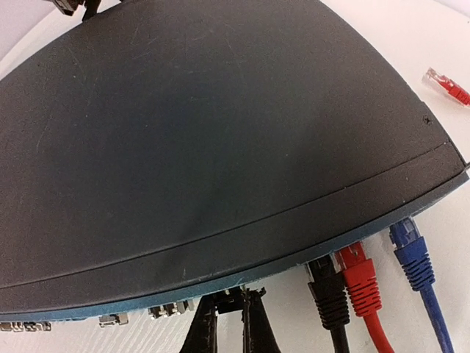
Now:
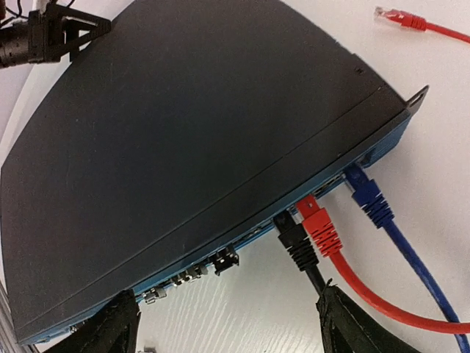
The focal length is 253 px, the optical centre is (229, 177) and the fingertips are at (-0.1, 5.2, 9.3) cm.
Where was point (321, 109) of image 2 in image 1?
[387, 146]
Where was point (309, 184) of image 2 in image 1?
[367, 229]
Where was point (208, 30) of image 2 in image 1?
[261, 27]
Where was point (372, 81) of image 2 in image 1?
[439, 134]
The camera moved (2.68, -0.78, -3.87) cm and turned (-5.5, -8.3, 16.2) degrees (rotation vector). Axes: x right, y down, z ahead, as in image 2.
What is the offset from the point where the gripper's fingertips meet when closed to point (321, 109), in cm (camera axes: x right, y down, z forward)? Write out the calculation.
In image 1: (387, 146)
Lens distortion: too large to triangulate
Estimated depth ≈ 11.1 cm
Right of the camera ≈ 4.3 cm
Down from the camera ≈ -3.2 cm
From the fingertips = (right, down, depth) − fingertips = (4.3, -3.2, 11.1) − (-0.1, 5.2, 9.3) = (4.4, -8.4, 1.8) cm
Between the fingers? no
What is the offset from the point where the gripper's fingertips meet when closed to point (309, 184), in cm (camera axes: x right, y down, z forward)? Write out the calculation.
In image 1: (367, 229)
Lens distortion: too large to triangulate
Estimated depth ≈ 10.6 cm
Right of the camera = (x − centre x) × depth / focal length = (309 − 229) × 10.6 / 253 = 3.4 cm
Down from the camera = (y − centre y) × depth / focal length = (184 − 177) × 10.6 / 253 = 0.3 cm
From the fingertips = (right, down, depth) − fingertips = (3.4, 0.3, 10.6) − (-0.1, 5.2, 9.3) = (3.5, -4.9, 1.3) cm
Between the fingers? no
